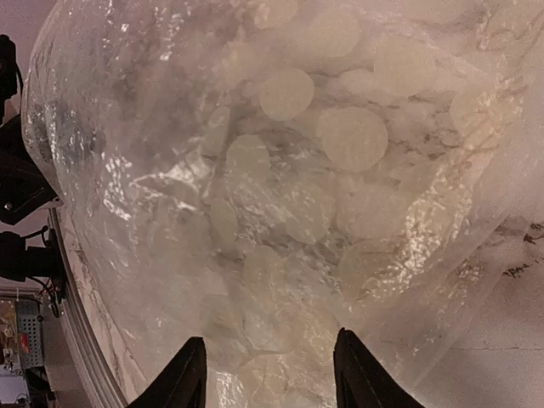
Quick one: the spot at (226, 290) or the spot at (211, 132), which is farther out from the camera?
the spot at (211, 132)
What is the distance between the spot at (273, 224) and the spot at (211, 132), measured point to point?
approximately 87 mm
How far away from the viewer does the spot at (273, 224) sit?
approximately 153 mm
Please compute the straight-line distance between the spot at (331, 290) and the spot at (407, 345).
approximately 43 mm
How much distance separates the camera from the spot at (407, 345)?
approximately 100 mm
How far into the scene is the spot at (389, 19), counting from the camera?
approximately 122 mm
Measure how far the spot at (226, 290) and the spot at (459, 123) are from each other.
approximately 149 mm
